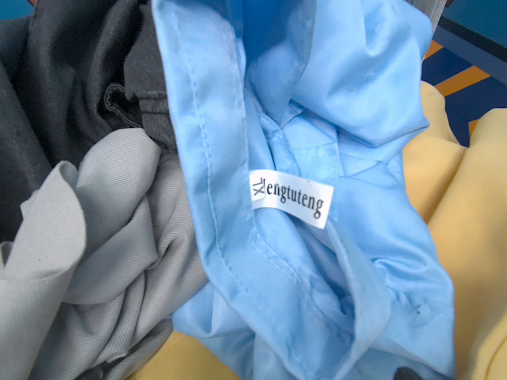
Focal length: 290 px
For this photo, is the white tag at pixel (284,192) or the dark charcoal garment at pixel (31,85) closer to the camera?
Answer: The white tag.
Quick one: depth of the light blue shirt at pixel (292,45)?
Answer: Around 5 inches.
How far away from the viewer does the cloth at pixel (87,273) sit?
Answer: Around 5 inches.
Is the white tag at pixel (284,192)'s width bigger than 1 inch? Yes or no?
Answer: No.
